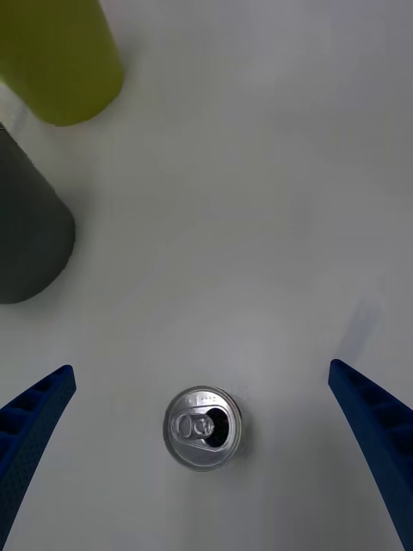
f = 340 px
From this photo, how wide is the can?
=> about 5 centimetres
